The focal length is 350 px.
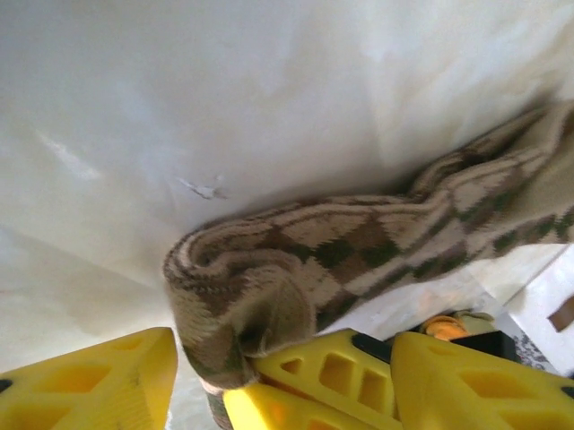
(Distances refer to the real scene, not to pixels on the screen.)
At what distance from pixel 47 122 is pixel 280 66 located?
0.04 m

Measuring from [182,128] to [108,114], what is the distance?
0.01 metres

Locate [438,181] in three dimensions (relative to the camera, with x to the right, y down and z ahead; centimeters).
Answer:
(4.8, -1.1, 10.6)

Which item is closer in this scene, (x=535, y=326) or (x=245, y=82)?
(x=245, y=82)

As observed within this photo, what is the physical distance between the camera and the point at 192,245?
3.24 inches

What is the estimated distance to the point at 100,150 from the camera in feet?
0.19

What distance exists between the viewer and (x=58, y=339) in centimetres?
9.2

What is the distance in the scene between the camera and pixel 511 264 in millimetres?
307

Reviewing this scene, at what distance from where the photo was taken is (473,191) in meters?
0.11

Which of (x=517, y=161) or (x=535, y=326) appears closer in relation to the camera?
(x=517, y=161)

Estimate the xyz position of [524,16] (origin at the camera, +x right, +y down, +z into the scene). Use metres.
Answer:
(0.056, -0.046, 0.080)

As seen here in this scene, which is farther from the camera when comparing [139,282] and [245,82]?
[139,282]

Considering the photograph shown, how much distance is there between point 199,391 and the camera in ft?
0.57

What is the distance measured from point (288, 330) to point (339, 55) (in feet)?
0.22

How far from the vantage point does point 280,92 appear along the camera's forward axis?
6.6 centimetres

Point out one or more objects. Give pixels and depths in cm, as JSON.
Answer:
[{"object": "argyle sock", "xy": [360, 242], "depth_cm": 10.2}]

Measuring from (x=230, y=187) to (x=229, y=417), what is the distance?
0.249 feet

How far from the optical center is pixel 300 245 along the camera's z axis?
0.09 meters
